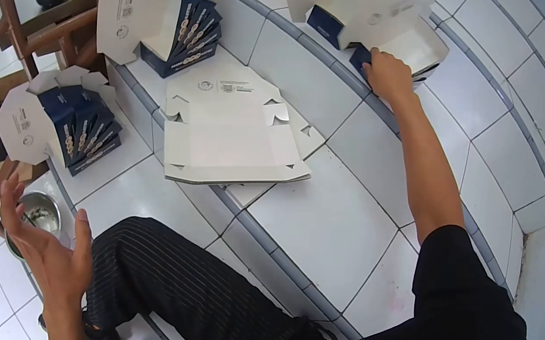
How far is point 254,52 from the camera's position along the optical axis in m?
0.670

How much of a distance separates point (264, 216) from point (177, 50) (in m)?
0.427

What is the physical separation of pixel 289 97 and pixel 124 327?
807mm

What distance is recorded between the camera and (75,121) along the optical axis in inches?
18.15

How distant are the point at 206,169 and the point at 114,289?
288mm

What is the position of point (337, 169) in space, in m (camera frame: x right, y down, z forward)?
(0.161, -0.001, 0.653)

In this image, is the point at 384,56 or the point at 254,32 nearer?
the point at 384,56

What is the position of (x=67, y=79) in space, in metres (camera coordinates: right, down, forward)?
(-0.477, -0.224, 0.468)

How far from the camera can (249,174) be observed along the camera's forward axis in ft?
1.704

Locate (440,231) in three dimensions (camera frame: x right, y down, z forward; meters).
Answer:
(0.233, 0.081, 0.309)

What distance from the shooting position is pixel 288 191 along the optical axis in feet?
1.879

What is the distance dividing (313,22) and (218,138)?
14.17 inches

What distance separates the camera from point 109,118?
0.556 metres

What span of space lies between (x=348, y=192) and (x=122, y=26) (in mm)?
676

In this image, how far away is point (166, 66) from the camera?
57.2 cm

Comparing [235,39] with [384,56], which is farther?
[235,39]

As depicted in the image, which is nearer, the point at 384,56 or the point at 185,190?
the point at 384,56

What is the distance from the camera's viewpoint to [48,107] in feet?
1.355

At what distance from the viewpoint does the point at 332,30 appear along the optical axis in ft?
1.796

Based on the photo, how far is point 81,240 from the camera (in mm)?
236

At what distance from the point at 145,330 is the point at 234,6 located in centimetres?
96.9
